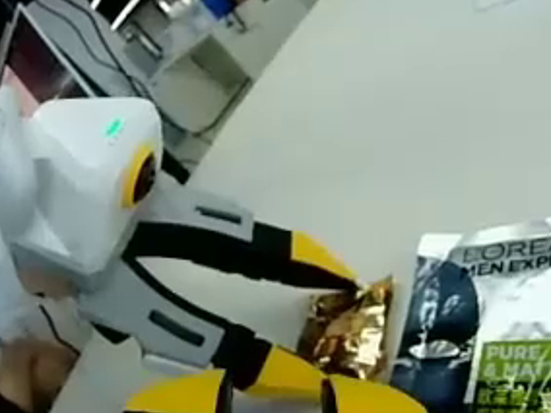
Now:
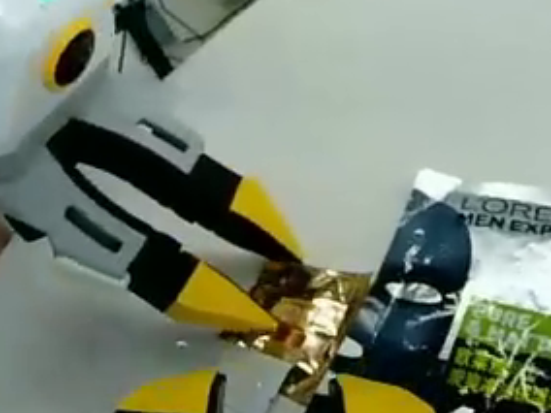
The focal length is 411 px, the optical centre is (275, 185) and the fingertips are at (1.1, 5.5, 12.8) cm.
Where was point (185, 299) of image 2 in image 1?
[263, 379]
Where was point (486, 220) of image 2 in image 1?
[486, 268]
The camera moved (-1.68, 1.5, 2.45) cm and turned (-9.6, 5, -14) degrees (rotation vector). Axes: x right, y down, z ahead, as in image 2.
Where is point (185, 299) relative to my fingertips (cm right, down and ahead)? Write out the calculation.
Match in image 1: (263, 379)
Lens distortion: too large to triangulate
Depth by eye ≈ 15.3 cm
Right of the camera ≈ -3.5 cm
Down from the camera ≈ 4.5 cm
Offset = (right, down, depth) - fingertips = (-3.5, 4.5, 15.3) - (1.1, 5.5, 12.8) = (-4.6, -1.0, 2.5) cm
Would closing now pinch that exact spot? no
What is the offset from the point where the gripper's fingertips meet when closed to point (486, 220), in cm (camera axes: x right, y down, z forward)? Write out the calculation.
Match in image 1: (486, 268)
Lens distortion: significant, but it mostly cancels in the depth
With the camera's turn undone = (486, 268) rotated by (9.6, -5, 14) degrees = (421, 238)
Shift in x = 421 - 486 = -65 px
Pixels from centre = 421 - 275 = 146 px
Depth = (focal length × move right - pixels from centre × move ahead) / shift = (411 × (-1.68) - 146 × 2.45) / (-65) = (-690.48 - 357.7) / (-65) = -1048.18 / (-65) = 16.1 cm
Right of the camera ≈ 9.1 cm
Down from the camera ≈ 1.5 cm
Offset = (right, down, depth) - fingertips = (9.1, 1.5, 16.1) - (1.1, 5.5, 12.8) = (8.0, -4.0, 3.3) cm
Would closing now pinch that exact spot? no
